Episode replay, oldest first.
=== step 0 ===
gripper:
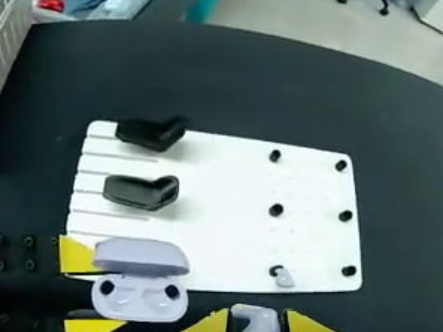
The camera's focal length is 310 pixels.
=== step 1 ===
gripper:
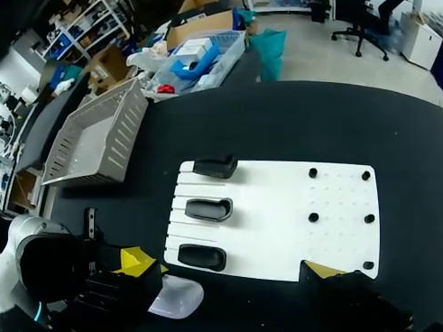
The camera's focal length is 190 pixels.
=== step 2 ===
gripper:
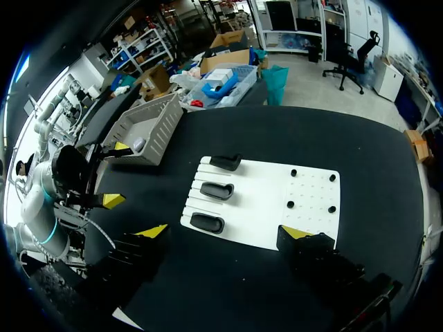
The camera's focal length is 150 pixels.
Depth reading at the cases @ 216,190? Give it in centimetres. 25
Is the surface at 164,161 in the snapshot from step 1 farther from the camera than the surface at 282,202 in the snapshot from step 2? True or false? true
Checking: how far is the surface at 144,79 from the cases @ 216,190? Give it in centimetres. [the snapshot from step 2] 274
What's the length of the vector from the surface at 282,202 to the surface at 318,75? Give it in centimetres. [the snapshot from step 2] 235
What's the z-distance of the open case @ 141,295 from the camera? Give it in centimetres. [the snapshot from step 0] 14
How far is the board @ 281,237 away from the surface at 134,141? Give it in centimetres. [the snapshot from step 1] 35
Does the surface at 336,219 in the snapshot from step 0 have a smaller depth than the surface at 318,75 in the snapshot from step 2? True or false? true
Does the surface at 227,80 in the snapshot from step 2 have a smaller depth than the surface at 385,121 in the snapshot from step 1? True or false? false
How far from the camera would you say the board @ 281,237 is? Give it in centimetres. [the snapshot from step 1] 21
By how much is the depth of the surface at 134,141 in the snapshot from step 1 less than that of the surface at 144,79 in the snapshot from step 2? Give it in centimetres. 151
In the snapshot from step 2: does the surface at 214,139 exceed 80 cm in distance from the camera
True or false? false
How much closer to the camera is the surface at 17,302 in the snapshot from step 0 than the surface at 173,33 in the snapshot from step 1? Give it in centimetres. 57
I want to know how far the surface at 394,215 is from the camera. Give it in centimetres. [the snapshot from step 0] 34
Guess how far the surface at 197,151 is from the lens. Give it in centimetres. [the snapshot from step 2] 36
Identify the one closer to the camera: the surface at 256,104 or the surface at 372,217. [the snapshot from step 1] surface at 372,217
